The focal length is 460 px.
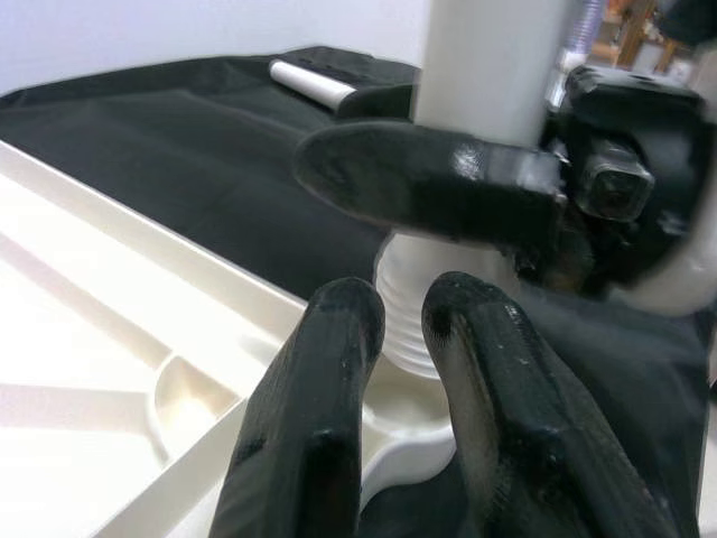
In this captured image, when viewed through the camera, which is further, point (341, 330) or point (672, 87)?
point (672, 87)

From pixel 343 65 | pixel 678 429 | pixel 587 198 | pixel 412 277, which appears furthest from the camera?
pixel 343 65

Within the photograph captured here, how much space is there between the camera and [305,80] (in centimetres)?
48.9

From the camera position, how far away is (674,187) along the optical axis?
10.1cm

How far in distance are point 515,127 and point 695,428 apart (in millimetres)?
176

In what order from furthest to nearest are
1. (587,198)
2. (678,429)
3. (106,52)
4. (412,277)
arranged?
(106,52), (678,429), (412,277), (587,198)

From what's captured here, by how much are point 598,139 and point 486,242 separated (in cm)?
3.6

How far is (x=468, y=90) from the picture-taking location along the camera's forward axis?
10.6cm

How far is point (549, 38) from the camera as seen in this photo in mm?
101

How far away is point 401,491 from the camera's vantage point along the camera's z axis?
0.535 feet

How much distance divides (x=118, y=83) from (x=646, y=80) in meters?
0.47

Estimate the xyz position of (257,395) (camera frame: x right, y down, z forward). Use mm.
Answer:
(-16, 19, 67)

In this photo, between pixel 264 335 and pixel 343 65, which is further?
pixel 343 65

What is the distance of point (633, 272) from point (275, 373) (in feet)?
0.30

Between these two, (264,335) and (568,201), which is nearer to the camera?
(568,201)

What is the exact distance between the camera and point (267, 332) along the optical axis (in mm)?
177

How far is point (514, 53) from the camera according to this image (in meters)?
0.10

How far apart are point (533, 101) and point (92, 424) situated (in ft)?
0.57

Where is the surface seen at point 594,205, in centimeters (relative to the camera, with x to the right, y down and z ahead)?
(5.0, -1.3, 9.8)

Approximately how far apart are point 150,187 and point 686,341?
0.33m

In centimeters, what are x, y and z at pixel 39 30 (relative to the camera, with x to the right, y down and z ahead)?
(-28.9, -21.1, 40.5)

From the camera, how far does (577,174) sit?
10.4 centimetres

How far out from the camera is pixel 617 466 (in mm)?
56
